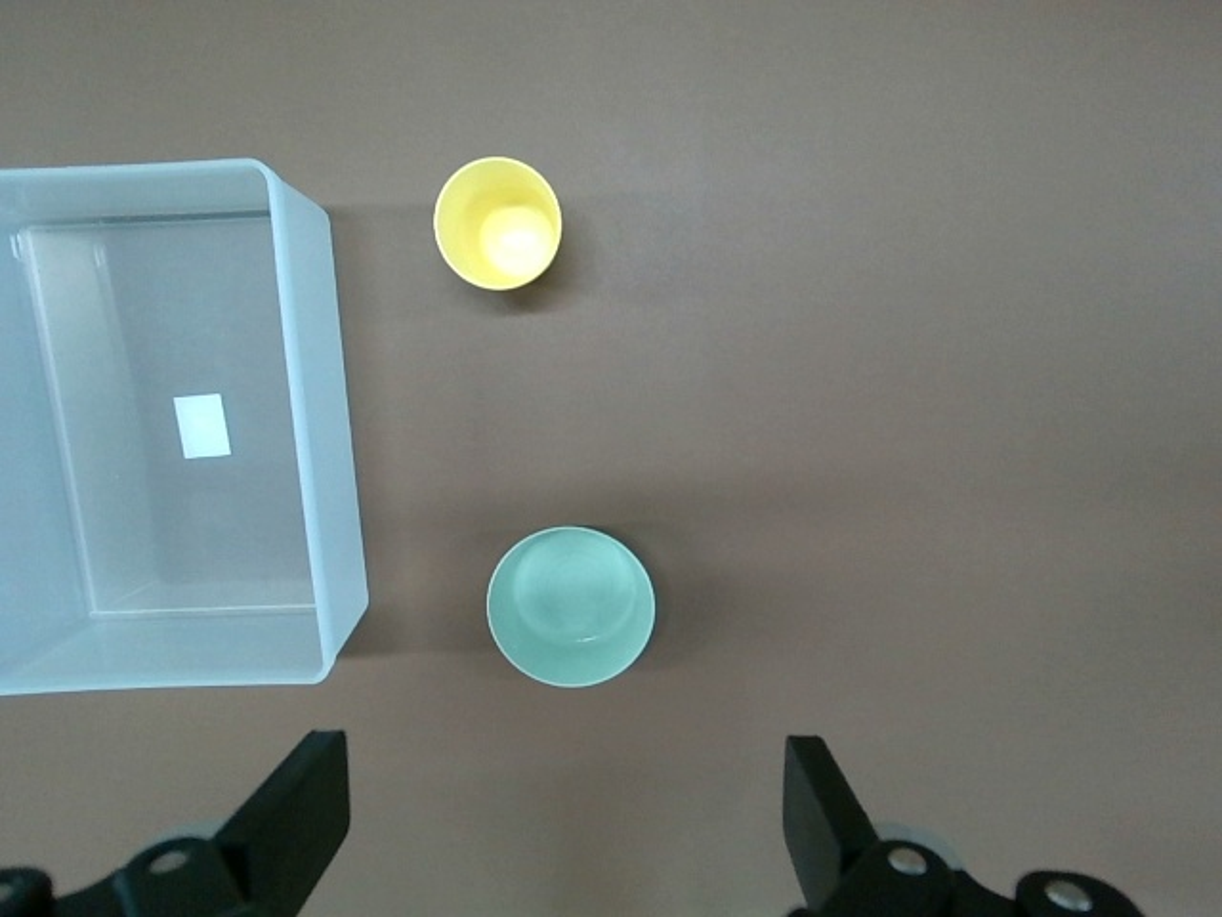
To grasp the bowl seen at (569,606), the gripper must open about 12 cm.
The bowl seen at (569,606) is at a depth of 58 cm.
